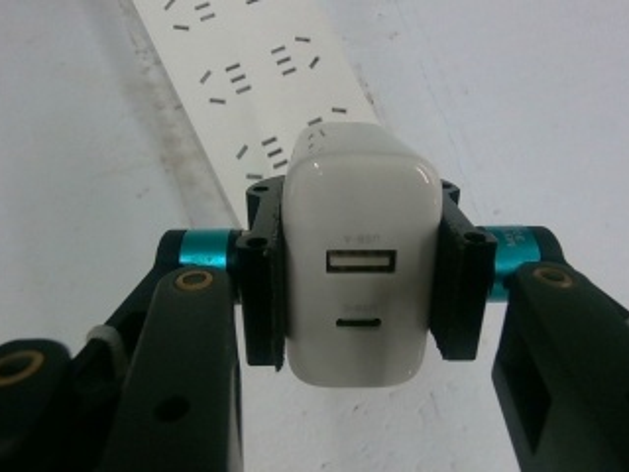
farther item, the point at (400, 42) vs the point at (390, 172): the point at (400, 42)
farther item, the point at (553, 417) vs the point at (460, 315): the point at (460, 315)
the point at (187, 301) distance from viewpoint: 6.8 cm
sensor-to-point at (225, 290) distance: 7.1 cm
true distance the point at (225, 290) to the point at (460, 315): 4.7 cm
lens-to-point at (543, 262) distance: 7.6 cm
